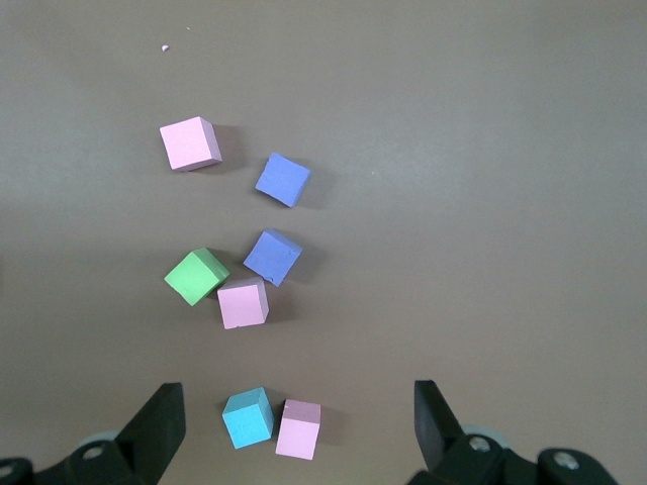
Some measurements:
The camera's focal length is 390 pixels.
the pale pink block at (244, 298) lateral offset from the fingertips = Left by 0.104 m
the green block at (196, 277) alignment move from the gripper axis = Left by 0.175 m; down by 0.037 m
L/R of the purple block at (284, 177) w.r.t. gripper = Left
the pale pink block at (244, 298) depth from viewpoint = 0.572 m
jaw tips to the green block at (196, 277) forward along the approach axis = 0.411 m
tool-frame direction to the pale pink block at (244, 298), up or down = Down
